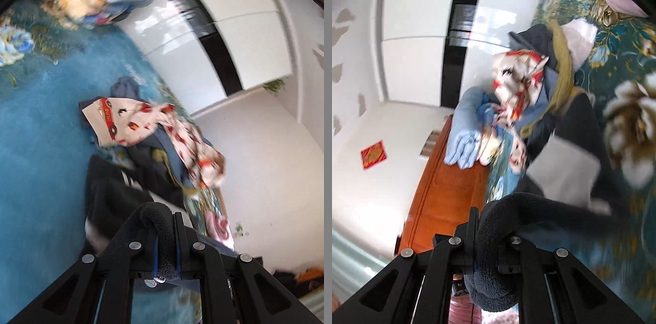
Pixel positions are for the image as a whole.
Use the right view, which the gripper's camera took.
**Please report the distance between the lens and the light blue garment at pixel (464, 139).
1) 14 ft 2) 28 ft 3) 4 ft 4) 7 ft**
3

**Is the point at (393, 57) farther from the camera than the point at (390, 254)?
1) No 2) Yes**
2

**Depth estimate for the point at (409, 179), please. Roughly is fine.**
4 ft

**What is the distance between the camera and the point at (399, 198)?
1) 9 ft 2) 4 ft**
2

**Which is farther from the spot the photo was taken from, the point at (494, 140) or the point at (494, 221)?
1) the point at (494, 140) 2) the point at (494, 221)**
1

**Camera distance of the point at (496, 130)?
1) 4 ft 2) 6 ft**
1

